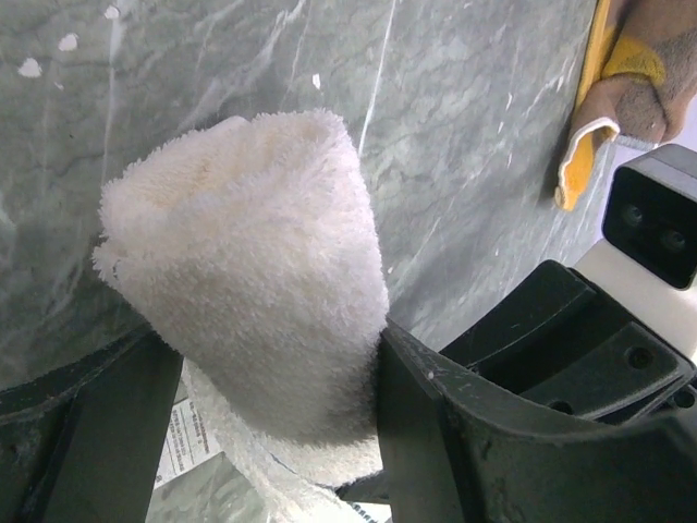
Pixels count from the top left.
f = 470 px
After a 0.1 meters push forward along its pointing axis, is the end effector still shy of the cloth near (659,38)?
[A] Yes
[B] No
A
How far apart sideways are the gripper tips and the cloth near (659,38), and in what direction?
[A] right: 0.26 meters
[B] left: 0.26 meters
A
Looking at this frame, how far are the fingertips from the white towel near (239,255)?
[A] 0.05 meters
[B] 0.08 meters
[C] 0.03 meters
A
